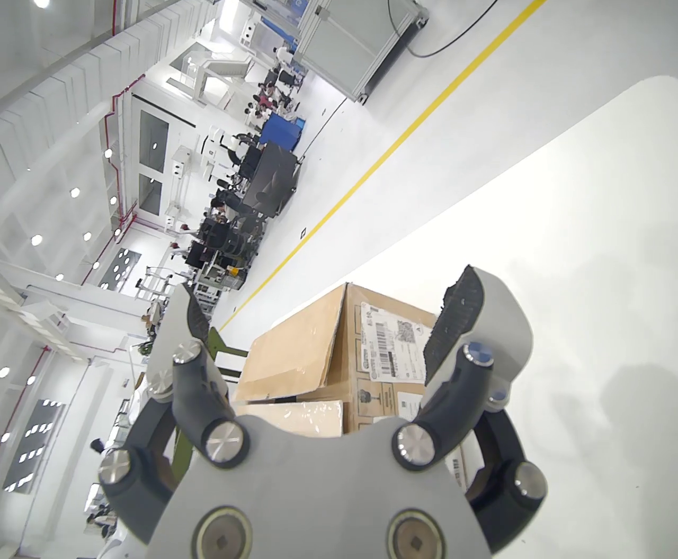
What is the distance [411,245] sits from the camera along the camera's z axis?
18.10 inches

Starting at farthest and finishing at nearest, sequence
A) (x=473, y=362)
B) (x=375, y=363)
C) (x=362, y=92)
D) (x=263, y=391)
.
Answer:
1. (x=362, y=92)
2. (x=263, y=391)
3. (x=375, y=363)
4. (x=473, y=362)

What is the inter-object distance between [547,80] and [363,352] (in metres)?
1.426

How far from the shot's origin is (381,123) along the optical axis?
2188mm

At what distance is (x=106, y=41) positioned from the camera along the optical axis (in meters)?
3.179

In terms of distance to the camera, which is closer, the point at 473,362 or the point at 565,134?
the point at 473,362

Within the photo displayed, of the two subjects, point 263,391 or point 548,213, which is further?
point 263,391

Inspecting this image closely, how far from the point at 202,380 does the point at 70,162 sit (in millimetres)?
6471

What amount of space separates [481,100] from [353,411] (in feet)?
5.360

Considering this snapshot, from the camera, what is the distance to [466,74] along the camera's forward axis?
4.637 ft

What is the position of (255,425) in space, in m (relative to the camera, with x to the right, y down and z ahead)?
(-0.019, 0.039, 0.062)

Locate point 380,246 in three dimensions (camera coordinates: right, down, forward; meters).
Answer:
(0.314, -0.139, 1.576)

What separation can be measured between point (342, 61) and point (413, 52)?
27.10 inches

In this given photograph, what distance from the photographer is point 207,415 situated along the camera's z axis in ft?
0.204

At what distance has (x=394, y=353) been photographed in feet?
0.932

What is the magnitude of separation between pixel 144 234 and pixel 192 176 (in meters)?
2.010

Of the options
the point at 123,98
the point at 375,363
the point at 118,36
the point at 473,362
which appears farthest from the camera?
the point at 123,98

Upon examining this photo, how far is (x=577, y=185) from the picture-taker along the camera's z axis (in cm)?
25.4

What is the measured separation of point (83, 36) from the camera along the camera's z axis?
307.8 cm

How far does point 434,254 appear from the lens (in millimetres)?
407

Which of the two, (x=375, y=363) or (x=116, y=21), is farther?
(x=116, y=21)

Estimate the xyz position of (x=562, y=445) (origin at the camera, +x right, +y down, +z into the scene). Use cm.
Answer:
(20.9, 15.8, 20.1)

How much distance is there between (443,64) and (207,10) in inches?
215.91
